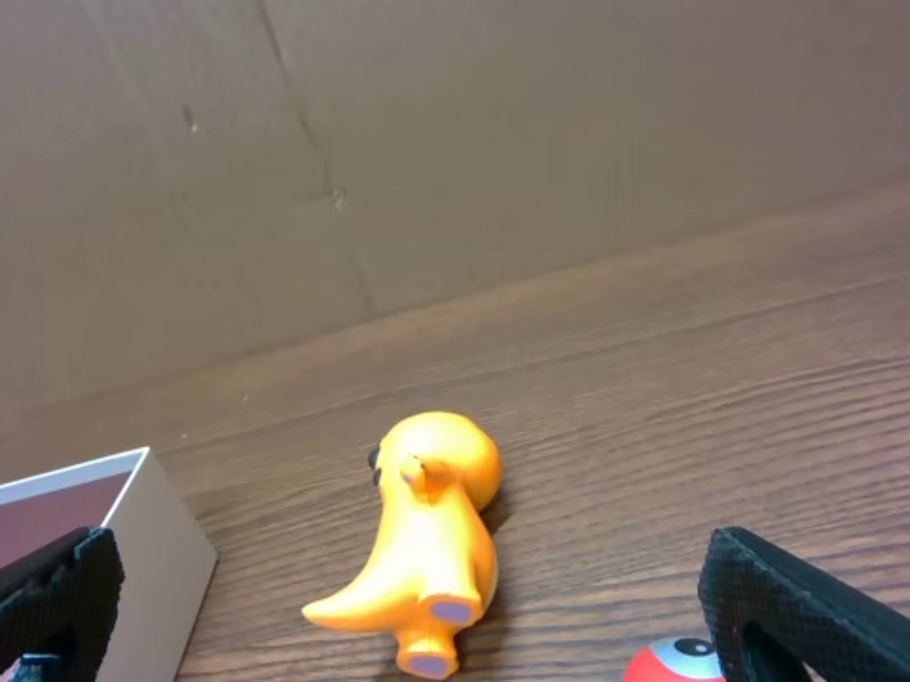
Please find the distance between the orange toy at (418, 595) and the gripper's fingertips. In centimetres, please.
About 17.7 centimetres.
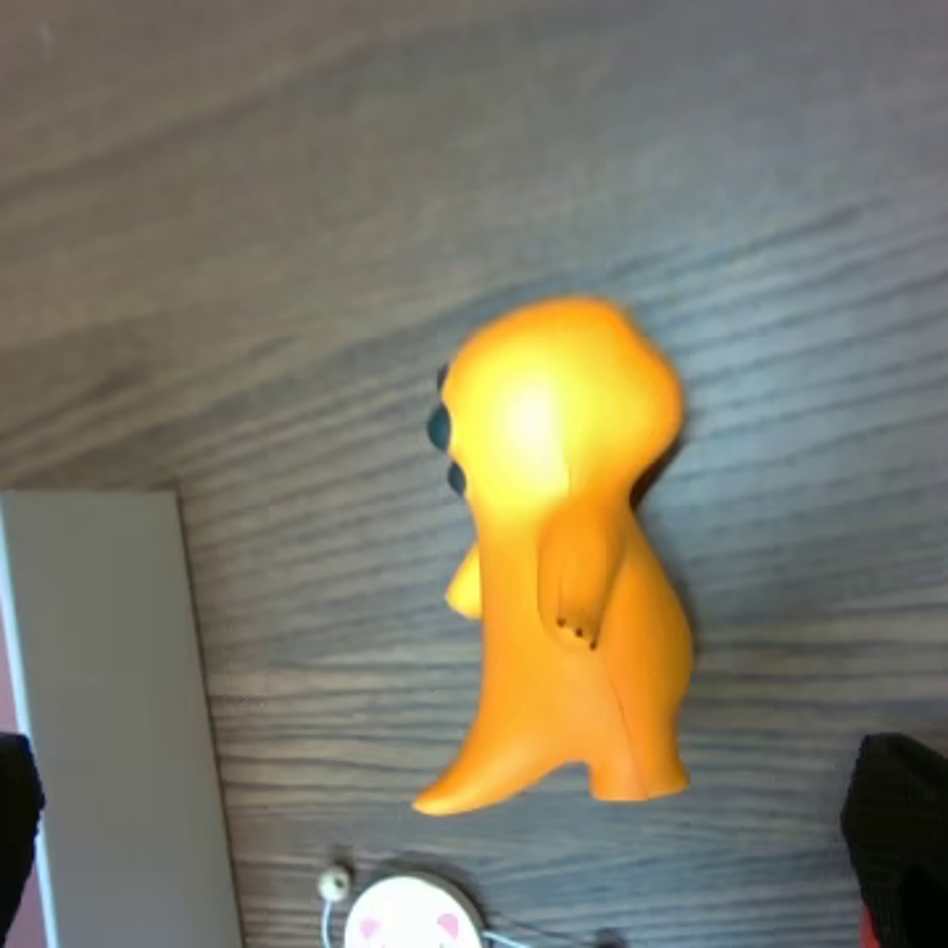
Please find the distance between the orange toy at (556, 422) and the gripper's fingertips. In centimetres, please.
About 14.4 centimetres.
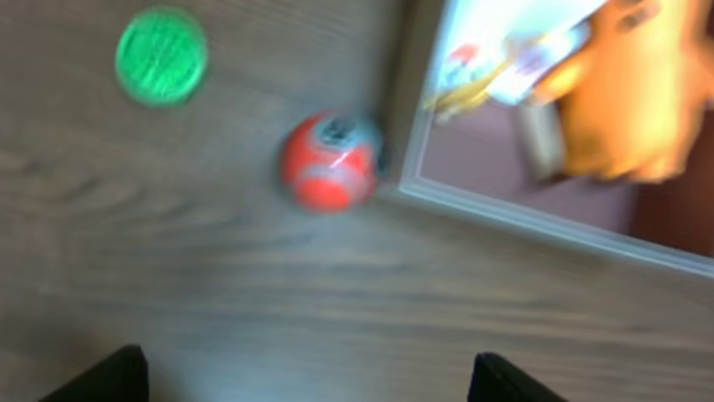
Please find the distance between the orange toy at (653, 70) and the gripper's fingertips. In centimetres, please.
About 28.3 centimetres.
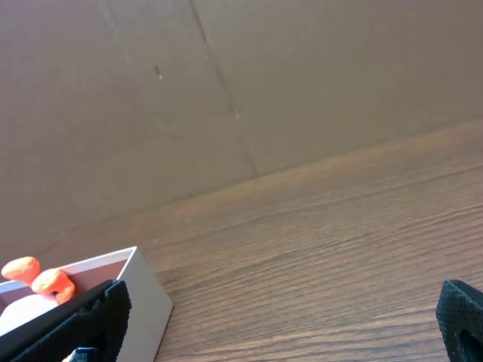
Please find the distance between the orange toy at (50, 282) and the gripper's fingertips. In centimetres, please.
About 34.8 centimetres.
